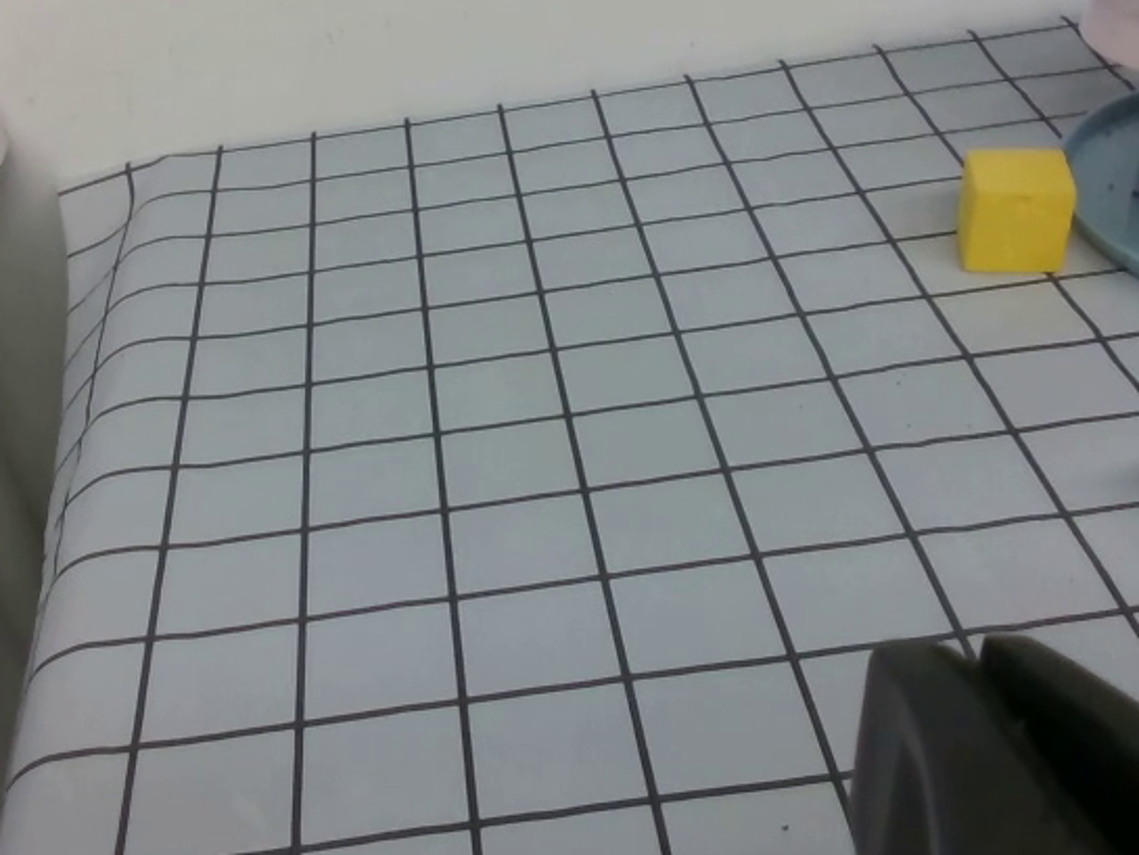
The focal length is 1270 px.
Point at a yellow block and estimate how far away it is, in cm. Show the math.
Position in the image: (1016, 214)
Edges: (1016, 151), (1016, 270)
Apparent span = 270 - 151 = 119 px
Physical span: about 4.8 cm
Depth = focal length * physical span / apparent span = 1270 * 4.8 / 119 = 51.2 cm
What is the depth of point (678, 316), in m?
0.53
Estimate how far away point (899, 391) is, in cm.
47.6
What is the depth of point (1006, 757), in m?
0.09
